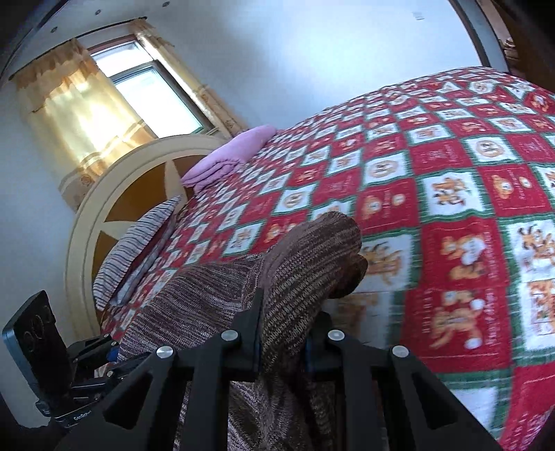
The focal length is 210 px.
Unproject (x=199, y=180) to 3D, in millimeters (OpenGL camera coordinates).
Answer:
(-481, 353, -1193)

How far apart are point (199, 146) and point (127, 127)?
0.60 metres

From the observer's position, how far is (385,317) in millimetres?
154

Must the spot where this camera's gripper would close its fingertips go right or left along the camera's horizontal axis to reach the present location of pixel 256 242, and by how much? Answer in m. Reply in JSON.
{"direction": "left", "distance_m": 0.044}

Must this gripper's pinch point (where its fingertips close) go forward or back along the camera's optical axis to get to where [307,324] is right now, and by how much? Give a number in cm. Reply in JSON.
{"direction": "back", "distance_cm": 4.1}

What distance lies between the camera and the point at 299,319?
0.09 meters

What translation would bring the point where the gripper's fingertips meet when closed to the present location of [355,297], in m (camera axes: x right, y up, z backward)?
(0.070, -0.019, -0.058)

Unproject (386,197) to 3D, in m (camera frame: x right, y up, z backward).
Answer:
(0.146, 0.056, -0.263)

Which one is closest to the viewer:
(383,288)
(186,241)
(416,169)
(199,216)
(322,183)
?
(383,288)

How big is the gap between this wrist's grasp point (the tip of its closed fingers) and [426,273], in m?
0.13

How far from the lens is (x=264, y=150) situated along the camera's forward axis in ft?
3.54

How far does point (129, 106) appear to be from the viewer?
39.87 inches

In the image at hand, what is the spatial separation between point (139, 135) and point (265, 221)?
1.35 m

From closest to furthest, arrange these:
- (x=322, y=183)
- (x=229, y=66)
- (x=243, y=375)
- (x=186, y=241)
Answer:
(x=243, y=375), (x=322, y=183), (x=186, y=241), (x=229, y=66)

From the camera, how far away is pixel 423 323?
0.13m

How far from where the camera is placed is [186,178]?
1232 millimetres

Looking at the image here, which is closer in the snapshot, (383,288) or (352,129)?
(383,288)

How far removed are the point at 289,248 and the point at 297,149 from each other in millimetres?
664

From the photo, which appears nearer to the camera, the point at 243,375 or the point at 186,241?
the point at 243,375

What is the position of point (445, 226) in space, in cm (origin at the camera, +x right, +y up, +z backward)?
(17.3, 1.3, -17.3)

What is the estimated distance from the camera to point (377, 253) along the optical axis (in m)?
0.21

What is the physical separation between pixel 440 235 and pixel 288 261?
0.17 m

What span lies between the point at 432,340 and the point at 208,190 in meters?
1.23

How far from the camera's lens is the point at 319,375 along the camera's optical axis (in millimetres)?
65

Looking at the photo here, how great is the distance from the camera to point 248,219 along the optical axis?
0.48 m

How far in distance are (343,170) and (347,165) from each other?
19 millimetres
